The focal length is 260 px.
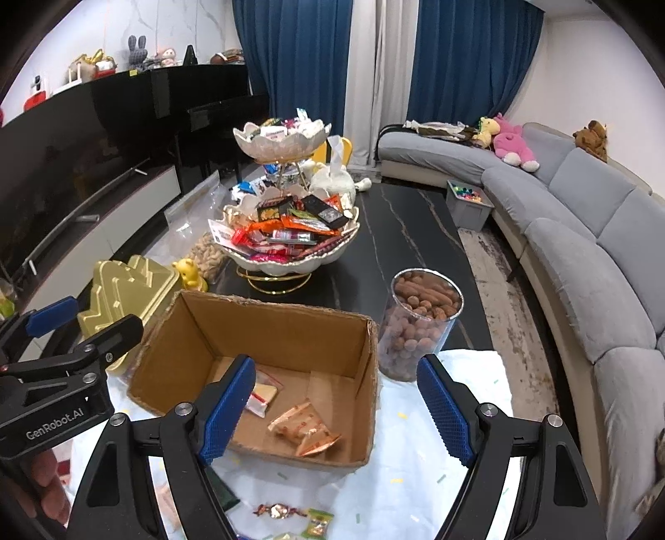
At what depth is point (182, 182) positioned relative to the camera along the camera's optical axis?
4.537 ft

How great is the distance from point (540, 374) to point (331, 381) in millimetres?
959

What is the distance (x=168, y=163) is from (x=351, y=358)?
1765 millimetres

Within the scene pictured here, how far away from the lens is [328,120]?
2.05 meters

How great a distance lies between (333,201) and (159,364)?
1.430 ft

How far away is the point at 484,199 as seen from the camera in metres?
1.39

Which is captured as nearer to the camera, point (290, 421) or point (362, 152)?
point (290, 421)

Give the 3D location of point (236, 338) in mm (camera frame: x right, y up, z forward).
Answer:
(-133, -70, 319)

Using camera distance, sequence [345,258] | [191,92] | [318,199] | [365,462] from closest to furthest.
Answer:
[365,462], [318,199], [345,258], [191,92]

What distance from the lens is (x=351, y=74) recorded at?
5.616ft

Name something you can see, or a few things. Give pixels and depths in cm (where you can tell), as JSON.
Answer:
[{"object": "twisted foil-wrapped candy", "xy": [276, 510]}, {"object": "white cloth", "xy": [489, 377], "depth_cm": 35.2}, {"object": "small green-and-yellow packet", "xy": [317, 521]}, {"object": "orange-printed packet", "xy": [305, 430], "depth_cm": 26.6}]

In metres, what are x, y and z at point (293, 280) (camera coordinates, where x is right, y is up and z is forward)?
(-0.086, 0.011, 0.511)

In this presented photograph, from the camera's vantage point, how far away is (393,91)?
6.001 ft

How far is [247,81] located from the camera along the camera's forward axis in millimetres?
1899

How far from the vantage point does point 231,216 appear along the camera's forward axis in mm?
471

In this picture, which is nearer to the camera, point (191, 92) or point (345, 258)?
point (345, 258)

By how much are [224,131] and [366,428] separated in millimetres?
2024

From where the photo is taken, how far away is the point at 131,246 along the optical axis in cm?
107.7
